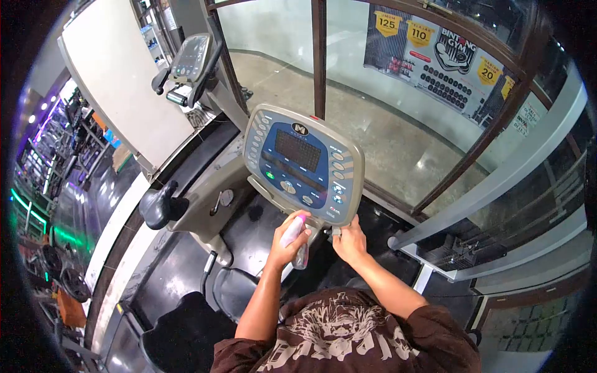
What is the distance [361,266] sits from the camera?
45.9 cm

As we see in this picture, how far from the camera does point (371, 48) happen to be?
2.02 metres

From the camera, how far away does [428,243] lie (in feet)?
3.80

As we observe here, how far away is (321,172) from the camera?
0.43m

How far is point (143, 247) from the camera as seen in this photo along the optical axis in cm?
155.3

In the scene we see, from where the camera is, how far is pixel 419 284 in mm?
1287

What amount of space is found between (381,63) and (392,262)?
2.51m

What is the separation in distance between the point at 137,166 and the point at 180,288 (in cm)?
145.6

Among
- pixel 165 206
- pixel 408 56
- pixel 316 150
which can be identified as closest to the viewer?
pixel 316 150

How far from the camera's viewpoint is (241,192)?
5.121ft

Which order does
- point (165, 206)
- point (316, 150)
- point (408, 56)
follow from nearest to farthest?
point (316, 150) → point (165, 206) → point (408, 56)

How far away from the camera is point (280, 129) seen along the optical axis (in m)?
0.43

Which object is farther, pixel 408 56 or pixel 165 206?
pixel 408 56

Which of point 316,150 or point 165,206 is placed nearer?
point 316,150

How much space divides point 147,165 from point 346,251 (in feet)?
6.31

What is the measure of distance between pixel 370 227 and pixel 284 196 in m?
1.25

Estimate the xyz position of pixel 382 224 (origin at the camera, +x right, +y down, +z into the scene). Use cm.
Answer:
(64.8, 31.1, 155.4)

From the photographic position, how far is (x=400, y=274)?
1.45 metres

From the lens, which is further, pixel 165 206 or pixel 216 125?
pixel 216 125

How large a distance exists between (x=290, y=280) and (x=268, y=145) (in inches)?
45.59

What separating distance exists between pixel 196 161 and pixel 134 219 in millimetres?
1026

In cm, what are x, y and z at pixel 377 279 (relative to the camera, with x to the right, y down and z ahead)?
(17.5, 22.8, 42.0)

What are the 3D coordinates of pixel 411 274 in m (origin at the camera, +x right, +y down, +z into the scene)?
(0.914, 0.756, 1.388)
